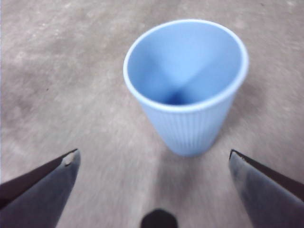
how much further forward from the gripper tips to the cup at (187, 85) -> approximately 3.6 inches
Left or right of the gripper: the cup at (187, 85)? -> right
